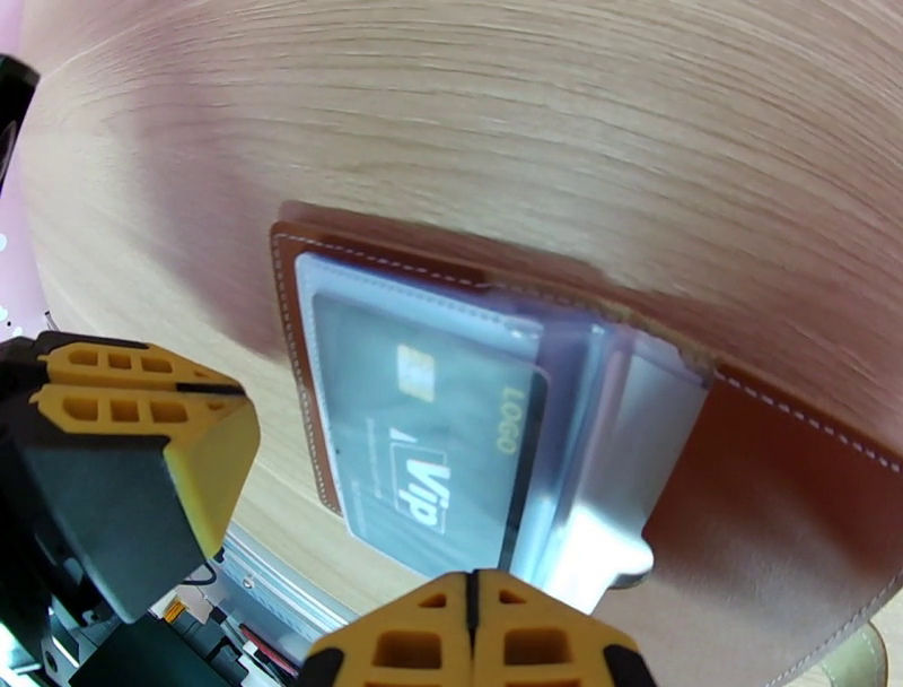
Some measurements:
From the camera's view, which side of the wallet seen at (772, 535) should I push, left or right, to slide it away from the dark grey credit card seen at (434, 416)? Left
If only the gripper can be moved, which way, left or right, should it go in the camera image to line up with the wallet? Right
A scanner reads this picture one horizontal line at a time, beginning with the bottom line. Which of the dark grey credit card seen at (434, 416) or the wallet does it reach first? The wallet
If this picture were rotated 90 degrees counterclockwise, which of the wallet or the dark grey credit card seen at (434, 416) would be further left? The dark grey credit card
